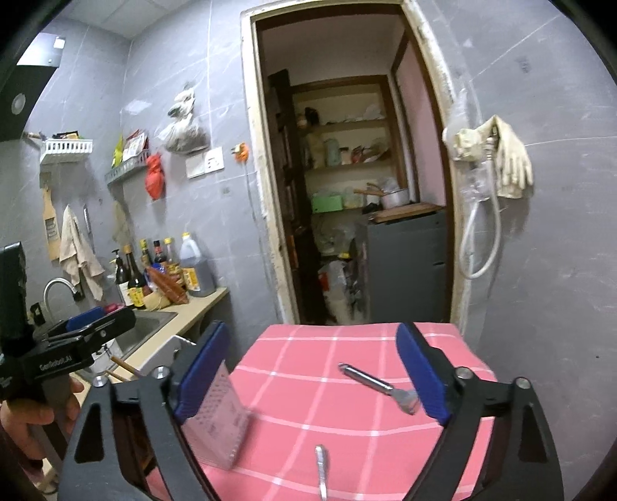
**What's the range from the camera to the point at [363, 124], in centimeters? Reply in plain English.**
Looks like 185.5 cm.

**Is there a perforated metal utensil caddy in this image? Reply YES or NO.**
YES.

**How far is the point at [440, 174] from me, looking through this camera, in centimeters? Reply in plain English.**
I'd say 120.4 cm.

